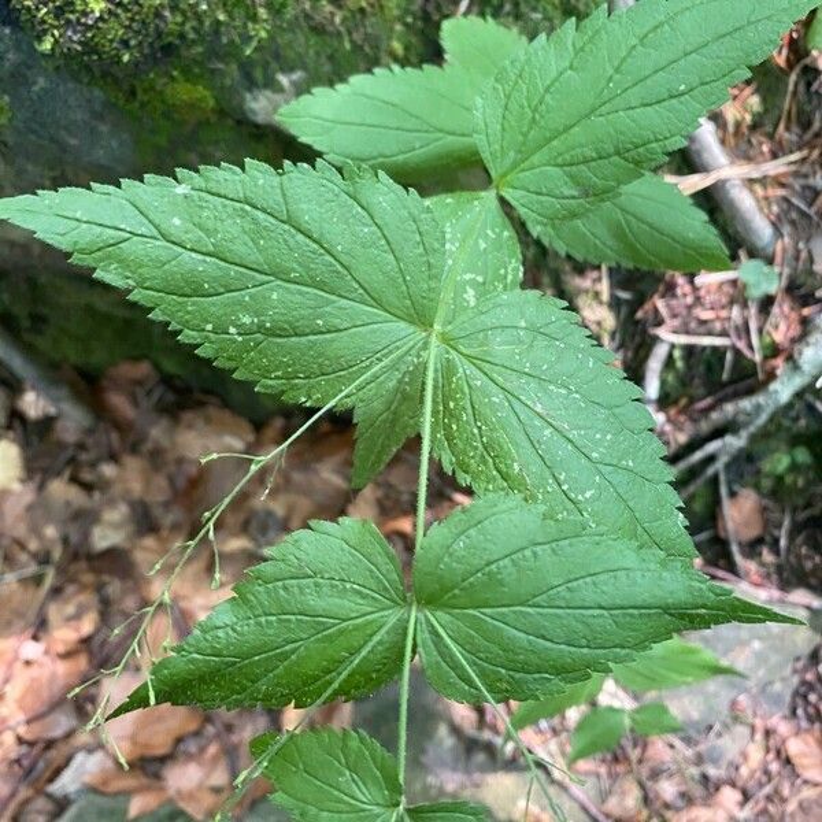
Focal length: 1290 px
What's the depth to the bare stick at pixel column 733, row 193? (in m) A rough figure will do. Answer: Around 0.45 m
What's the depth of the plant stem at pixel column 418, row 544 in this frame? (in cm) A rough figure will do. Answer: Around 32 cm
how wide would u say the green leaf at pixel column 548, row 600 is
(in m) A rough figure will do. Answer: Around 0.04 m
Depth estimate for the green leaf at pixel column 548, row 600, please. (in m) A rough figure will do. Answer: Around 0.31 m
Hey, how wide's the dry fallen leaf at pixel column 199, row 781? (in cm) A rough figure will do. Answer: Around 3 cm
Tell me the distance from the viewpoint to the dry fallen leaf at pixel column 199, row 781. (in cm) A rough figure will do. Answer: Around 50 cm
